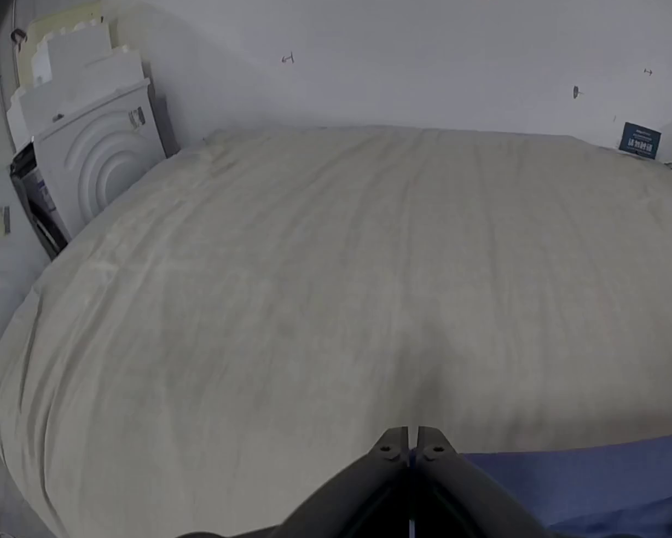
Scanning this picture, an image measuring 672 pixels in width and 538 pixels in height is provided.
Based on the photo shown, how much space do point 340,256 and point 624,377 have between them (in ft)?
1.199

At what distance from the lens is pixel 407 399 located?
9.63 inches

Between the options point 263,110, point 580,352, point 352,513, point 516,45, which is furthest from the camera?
point 263,110

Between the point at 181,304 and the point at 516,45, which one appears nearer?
the point at 181,304

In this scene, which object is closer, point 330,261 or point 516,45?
point 330,261

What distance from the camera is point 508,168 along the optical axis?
1.905ft

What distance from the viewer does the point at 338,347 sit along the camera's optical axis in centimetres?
30.0

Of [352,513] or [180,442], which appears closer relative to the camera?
[352,513]

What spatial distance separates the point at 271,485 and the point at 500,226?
0.432 metres

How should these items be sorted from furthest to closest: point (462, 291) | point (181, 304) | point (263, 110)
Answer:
point (263, 110) > point (181, 304) > point (462, 291)

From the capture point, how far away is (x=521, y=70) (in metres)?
0.736

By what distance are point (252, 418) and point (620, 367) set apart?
1.217ft

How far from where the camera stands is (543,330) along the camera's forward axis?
0.875 feet

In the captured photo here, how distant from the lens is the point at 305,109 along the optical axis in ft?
3.451

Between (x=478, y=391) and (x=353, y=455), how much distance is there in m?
0.121

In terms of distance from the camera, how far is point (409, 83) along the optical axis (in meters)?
0.890

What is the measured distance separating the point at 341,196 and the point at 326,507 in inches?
20.21

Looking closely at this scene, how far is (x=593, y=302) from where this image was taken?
27.8 centimetres

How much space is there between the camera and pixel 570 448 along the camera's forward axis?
0.174 metres

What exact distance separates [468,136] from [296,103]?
2.054ft

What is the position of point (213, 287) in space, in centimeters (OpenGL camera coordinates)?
(-16.6, -2.2, -40.5)

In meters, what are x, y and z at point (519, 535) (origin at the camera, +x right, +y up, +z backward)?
(0.034, -0.055, -0.039)

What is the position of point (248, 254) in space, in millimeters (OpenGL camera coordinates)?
(-128, 22, -446)
